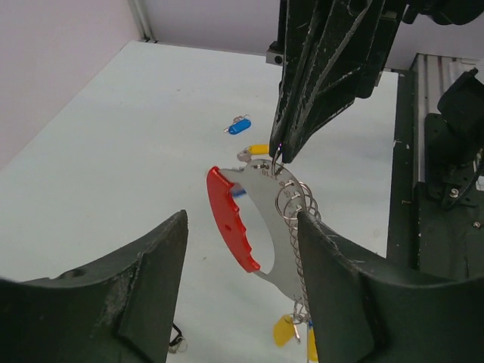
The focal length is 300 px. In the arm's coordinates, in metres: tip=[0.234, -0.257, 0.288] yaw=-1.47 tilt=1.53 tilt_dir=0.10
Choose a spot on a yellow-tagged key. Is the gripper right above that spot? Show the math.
Yellow-tagged key: pixel (283, 332)
Going straight down, the gripper lands at: (262, 330)
Offset right in the image ≈ 0.026 m
Offset up in the image ≈ -0.002 m
Image right, in the arm's axes = (cos(yaw), sin(yaw)) = (cos(-1.47), sin(-1.47)) = (0.101, -0.995)
Image up, in the arm's axes = (-sin(yaw), cos(yaw)) = (0.995, 0.101)
Move = offset right * image right + offset up * image up = 0.026 * (0.101, -0.995) + (-0.002) * (0.995, 0.101) = (0.001, -0.026) m
Goal = tip + move = (0.234, -0.257) + (0.001, -0.026) = (0.235, -0.283) m
Length of the move = sqrt(0.001^2 + (-0.026)^2) = 0.026 m
Lined up (within 0.02 m)? 0.026 >= 0.02, so no
